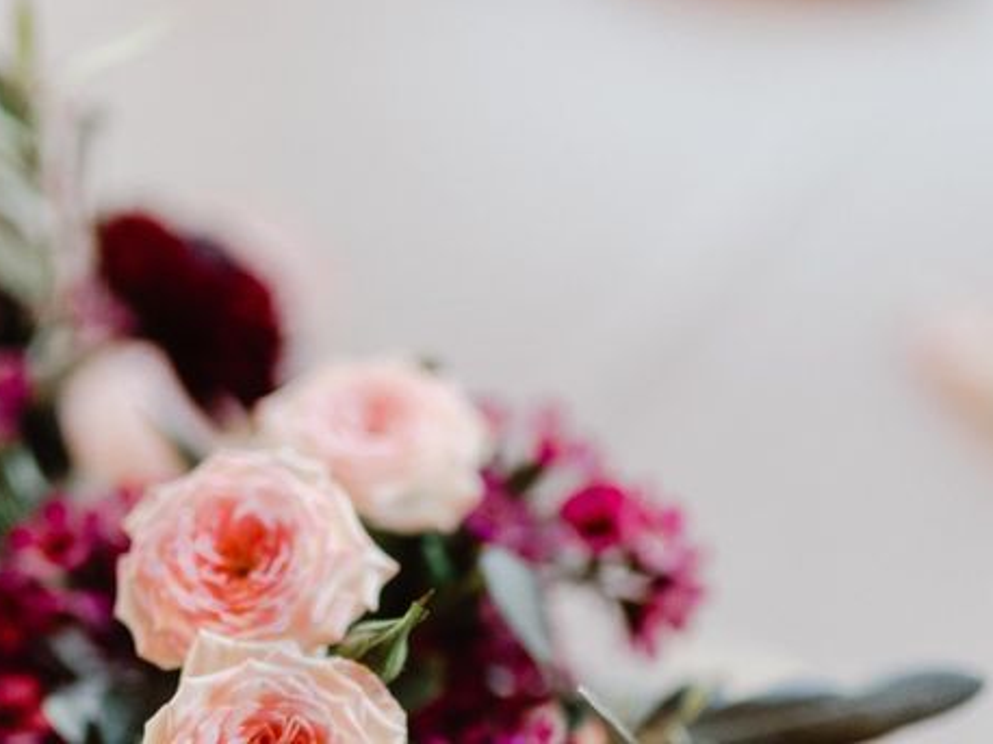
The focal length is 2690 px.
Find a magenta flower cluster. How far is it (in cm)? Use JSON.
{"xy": [588, 526], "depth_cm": 46.5}
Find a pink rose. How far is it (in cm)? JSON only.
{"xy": [246, 558], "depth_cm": 42.4}
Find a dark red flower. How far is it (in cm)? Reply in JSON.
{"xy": [194, 306], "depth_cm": 54.1}
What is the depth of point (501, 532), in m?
0.47
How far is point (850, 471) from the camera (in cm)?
68.8
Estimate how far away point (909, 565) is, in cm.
65.7
